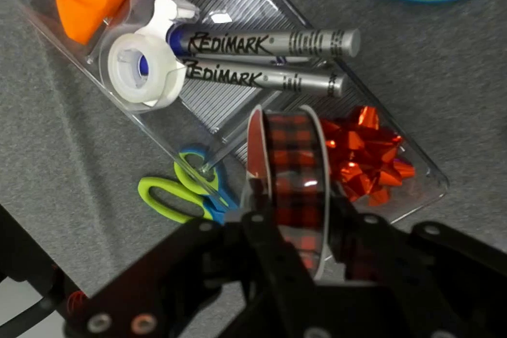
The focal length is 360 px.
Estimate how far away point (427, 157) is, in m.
0.267
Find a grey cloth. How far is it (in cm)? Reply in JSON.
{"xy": [43, 148], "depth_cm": 36.8}
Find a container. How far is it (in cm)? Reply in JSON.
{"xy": [210, 108], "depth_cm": 29.5}
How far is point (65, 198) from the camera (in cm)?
39.3
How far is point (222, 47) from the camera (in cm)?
22.6
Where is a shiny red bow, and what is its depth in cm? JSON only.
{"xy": [370, 159], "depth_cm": 21.1}
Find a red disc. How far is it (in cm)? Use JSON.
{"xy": [294, 144], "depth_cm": 16.6}
